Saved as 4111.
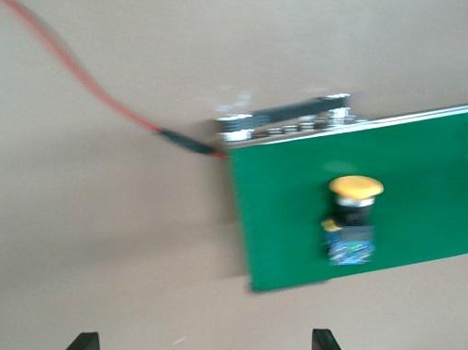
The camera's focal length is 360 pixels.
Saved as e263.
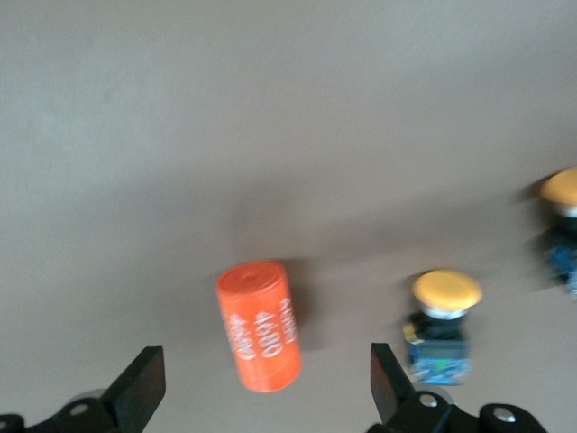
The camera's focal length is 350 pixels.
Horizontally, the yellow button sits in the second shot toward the right.
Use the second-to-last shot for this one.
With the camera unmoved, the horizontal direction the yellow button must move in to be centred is left.
